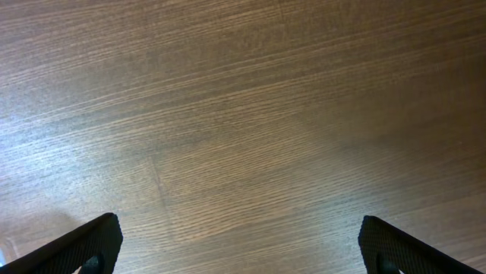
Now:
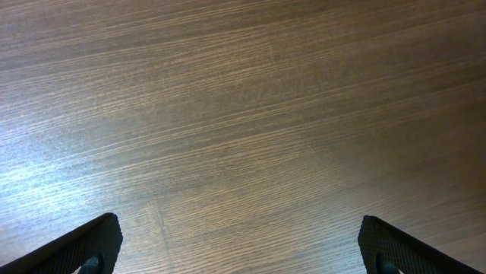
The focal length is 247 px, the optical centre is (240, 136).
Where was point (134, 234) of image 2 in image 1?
[130, 191]
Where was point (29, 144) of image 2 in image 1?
[11, 97]
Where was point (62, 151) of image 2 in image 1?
[48, 104]
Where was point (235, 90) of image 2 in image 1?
[234, 38]
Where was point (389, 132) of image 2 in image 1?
[400, 85]
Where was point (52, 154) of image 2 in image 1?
[36, 108]
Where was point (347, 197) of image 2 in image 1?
[351, 154]
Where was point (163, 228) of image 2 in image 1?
[160, 185]
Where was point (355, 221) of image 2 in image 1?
[358, 178]
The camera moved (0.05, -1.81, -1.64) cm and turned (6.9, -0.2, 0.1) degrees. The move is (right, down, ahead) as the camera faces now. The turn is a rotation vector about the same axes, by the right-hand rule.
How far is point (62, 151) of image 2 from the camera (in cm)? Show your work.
Same point in image 1: (48, 104)
Lens distortion: small
Without the rotation = (48, 104) rotated by (-6.9, 0.2, -0.1) degrees = (51, 134)
Disparity in y = 134 − 151 = -17 px
Pixels from centre = 134 − 136 = -2 px
Depth = (focal length × move down − pixels from centre × move ahead) / disparity = (247 × (-1.81) − (-2) × (-1.64)) / (-17) = (-447.07 − 3.28) / (-17) = -450.35 / (-17) = 26.5 cm
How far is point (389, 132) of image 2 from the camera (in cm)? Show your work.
Same point in image 1: (400, 85)
Lens distortion: small
Without the rotation = (400, 85) rotated by (-6.9, 0.2, -0.1) degrees = (398, 115)
Disparity in y = 115 − 132 = -17 px
Pixels from centre = 115 − 136 = -21 px
Depth = (focal length × move down − pixels from centre × move ahead) / disparity = (247 × (-1.81) − (-21) × (-1.64)) / (-17) = (-447.07 − 34.44) / (-17) = -481.51 / (-17) = 28.3 cm
